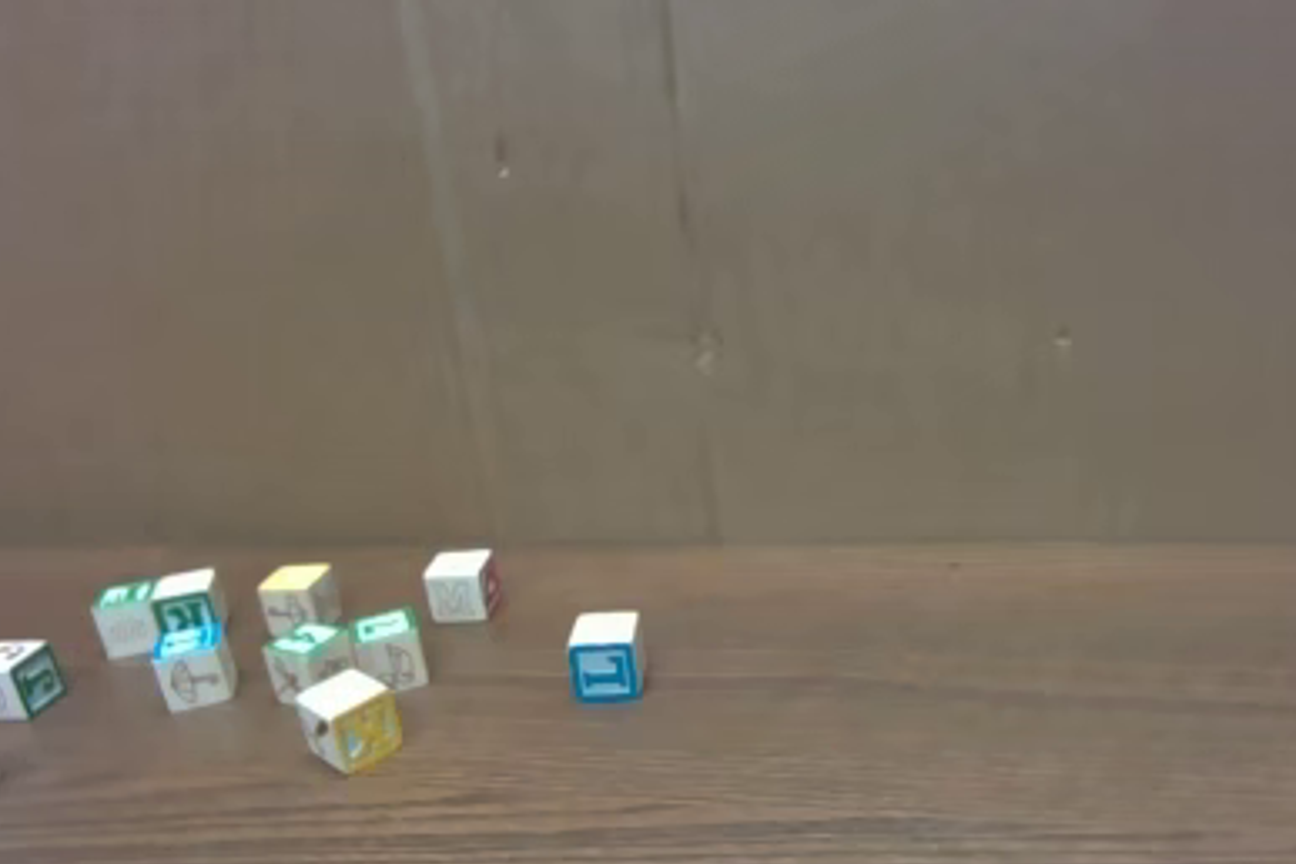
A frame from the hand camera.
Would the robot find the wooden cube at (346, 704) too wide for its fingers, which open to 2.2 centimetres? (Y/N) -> Y
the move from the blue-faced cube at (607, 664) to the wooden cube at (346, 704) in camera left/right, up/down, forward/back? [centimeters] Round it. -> left by 11 centimetres / down by 2 centimetres / back by 3 centimetres
